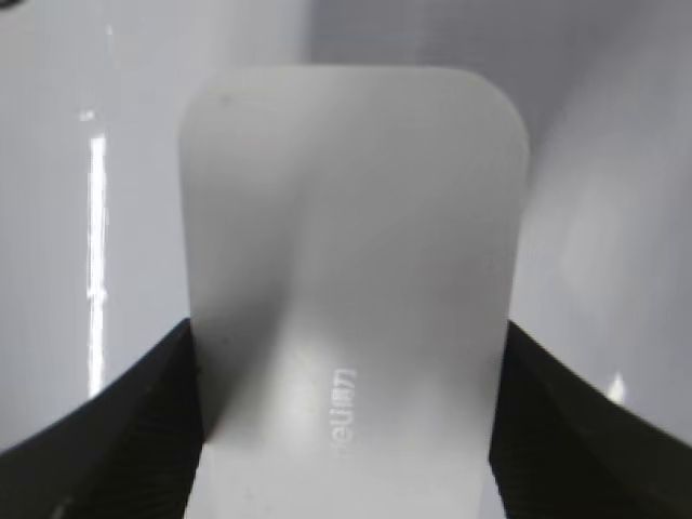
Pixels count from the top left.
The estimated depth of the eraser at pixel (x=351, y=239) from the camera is 9.0 cm.
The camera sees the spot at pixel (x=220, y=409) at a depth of 10.3 cm.
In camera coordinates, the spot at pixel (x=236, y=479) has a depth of 10.7 cm.
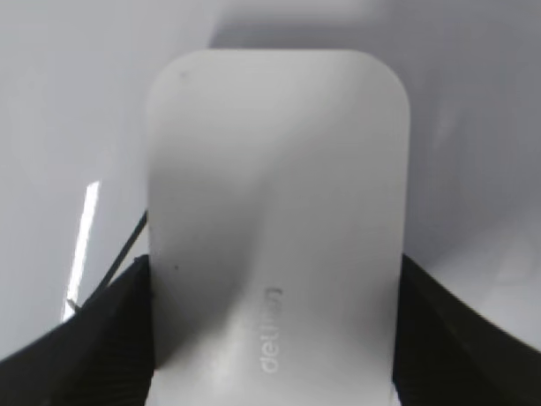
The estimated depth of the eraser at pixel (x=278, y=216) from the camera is 9.8 cm.
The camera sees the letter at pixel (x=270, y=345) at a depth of 10.5 cm.
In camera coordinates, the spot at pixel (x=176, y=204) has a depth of 9.9 cm.
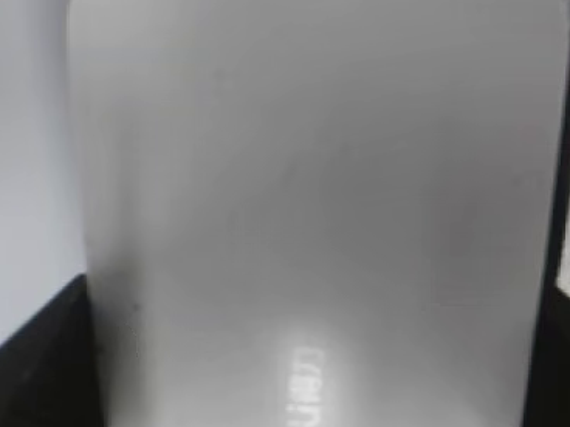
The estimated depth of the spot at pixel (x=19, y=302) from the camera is 13.8 cm.
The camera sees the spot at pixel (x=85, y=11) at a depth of 8.5 cm.
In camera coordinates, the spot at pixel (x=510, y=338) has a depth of 9.6 cm.
